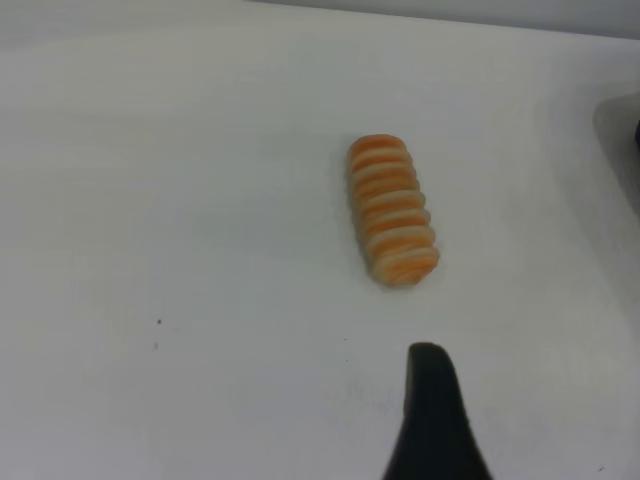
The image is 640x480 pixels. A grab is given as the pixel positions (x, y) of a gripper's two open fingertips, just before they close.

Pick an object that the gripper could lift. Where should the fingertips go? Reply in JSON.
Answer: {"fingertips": [[345, 216], [431, 208]]}

